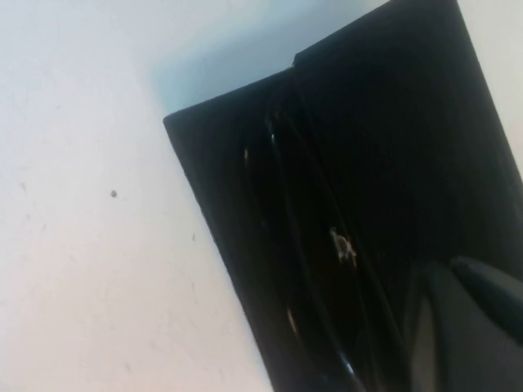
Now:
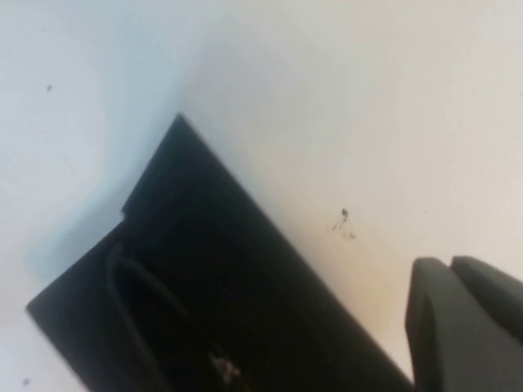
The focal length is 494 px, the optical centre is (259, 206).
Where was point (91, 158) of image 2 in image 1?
out of view
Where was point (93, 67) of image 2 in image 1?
out of view
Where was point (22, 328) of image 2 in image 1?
[120, 141]
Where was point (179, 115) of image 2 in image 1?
out of view
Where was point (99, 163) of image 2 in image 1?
out of view
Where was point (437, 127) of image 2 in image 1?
out of view
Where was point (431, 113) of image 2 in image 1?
out of view
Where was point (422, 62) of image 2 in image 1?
out of view
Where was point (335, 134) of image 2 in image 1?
[515, 58]
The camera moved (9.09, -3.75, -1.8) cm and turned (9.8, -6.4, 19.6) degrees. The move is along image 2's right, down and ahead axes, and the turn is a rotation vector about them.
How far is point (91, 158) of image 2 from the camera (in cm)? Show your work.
In image 1: out of view, so can't triangulate
Depth by eye ≈ 29.2 cm
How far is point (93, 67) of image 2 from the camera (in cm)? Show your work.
In image 1: out of view, so can't triangulate
Depth by eye ≈ 29.4 cm
